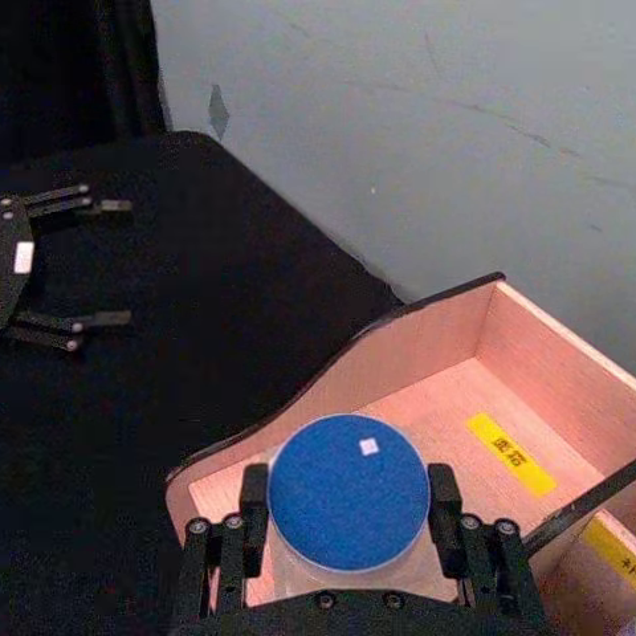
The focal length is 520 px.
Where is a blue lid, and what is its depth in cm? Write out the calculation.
Location: (349, 490)
Opposite edges: (268, 493), (428, 493)
Size in the image = 428 - 268 = 160 px
Real size: about 4.6 cm
Depth = focal length * real size / size in the image = 520 * 4.6 / 160 = 14.9 cm
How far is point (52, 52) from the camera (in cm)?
74.4
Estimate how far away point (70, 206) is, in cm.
30.6
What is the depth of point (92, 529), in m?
0.307
